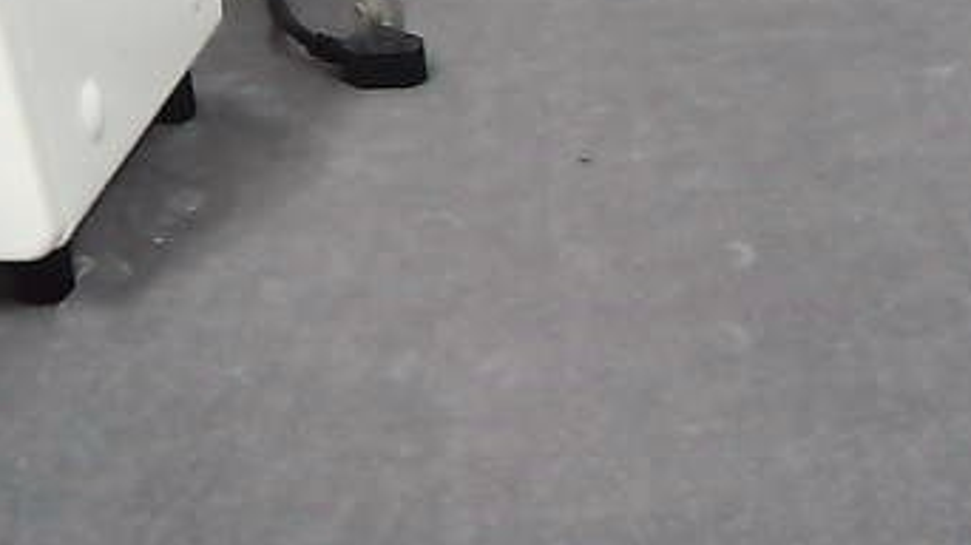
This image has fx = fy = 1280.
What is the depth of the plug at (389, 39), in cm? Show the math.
True span ≈ 3.4 cm
Opposite edges: (344, 39), (421, 39)
Span in pixels = 421 - 344 = 77 px
Depth = focal length * true span / span in pixels = 1280 * 3.4 / 77 = 56.5 cm
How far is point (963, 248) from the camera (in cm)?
43.1
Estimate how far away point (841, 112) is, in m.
0.528
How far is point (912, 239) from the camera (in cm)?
43.5
